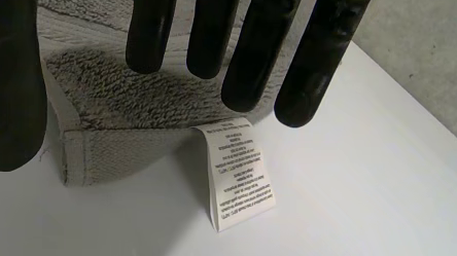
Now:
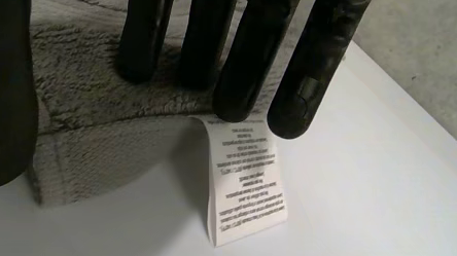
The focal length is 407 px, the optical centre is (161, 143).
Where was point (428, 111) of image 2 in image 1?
[425, 107]
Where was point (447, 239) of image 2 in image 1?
[430, 220]
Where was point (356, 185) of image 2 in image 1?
[348, 174]
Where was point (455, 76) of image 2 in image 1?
[450, 73]
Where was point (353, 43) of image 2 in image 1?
[353, 43]
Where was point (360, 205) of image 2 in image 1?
[351, 190]
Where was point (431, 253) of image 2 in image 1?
[414, 232]
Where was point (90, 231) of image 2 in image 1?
[139, 206]
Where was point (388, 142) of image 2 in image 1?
[381, 136]
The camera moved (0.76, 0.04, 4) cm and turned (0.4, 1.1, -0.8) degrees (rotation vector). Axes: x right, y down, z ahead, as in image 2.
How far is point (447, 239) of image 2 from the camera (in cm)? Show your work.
Match in image 1: (430, 220)
Lens distortion: too large to triangulate
Estimated depth: about 25.6 cm
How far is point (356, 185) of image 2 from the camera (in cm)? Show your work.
Match in image 1: (348, 174)
Lens distortion: small
Without the rotation = (348, 174) rotated by (-0.4, -1.1, 0.8) degrees = (338, 179)
Shift in x = 338 - 356 = -18 px
Pixels from centre = 338 - 161 = 177 px
Depth = (focal length * move right - pixels from centre * move ahead) / shift = (407 * 0.76 - 177 * 4) / (-18) = (309.32 - 708) / (-18) = -398.68 / (-18) = 22.1 cm
